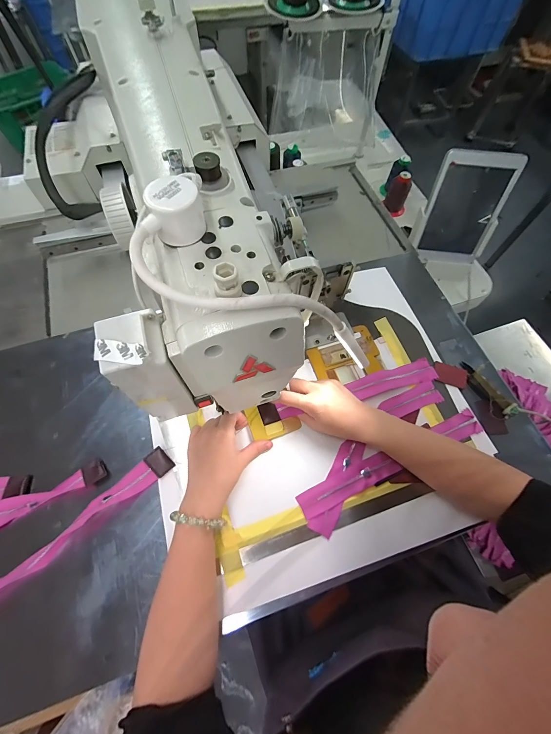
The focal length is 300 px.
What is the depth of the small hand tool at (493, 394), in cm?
47.9
